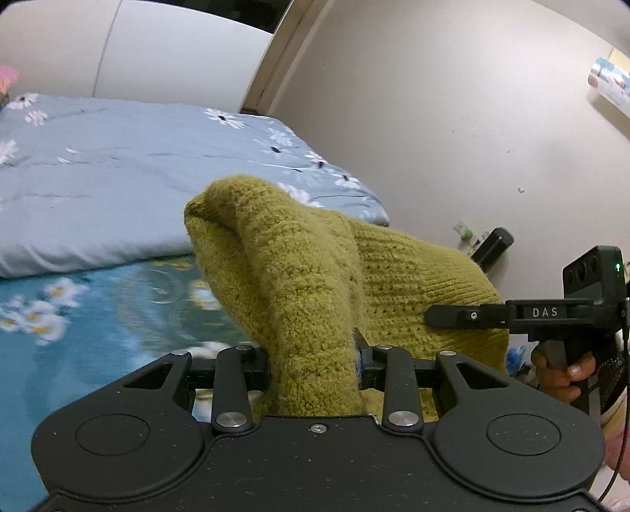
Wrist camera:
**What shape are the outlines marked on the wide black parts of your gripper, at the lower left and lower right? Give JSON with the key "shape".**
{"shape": "round"}

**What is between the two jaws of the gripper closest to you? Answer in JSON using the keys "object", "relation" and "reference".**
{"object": "yellow-green knitted fabric", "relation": "between", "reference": "gripper jaws"}

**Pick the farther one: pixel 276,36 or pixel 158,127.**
pixel 276,36

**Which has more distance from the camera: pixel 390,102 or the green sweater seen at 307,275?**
pixel 390,102

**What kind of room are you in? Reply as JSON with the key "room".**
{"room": "bedroom"}

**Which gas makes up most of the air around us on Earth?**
Nitrogen makes up most of Earth's air.

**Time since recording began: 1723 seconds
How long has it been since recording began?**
It has been 1723 seconds since recording began.

